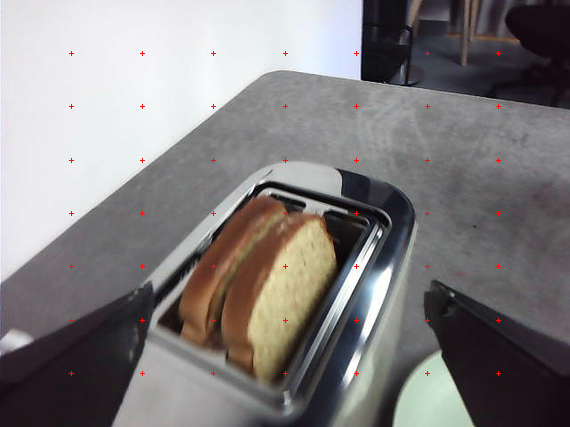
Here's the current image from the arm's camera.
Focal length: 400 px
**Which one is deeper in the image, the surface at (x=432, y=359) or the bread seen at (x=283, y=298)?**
the surface at (x=432, y=359)

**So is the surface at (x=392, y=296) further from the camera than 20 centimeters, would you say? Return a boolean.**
true

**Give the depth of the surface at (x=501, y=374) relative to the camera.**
9.5 centimeters

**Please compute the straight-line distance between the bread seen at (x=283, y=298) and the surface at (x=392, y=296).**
7.6 centimeters

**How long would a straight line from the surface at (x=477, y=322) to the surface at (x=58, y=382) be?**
9.8 centimeters

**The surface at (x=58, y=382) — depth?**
8.4 centimeters

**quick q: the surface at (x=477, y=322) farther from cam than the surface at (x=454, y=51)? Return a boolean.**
false

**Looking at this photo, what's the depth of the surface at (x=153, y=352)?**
24.0 centimeters

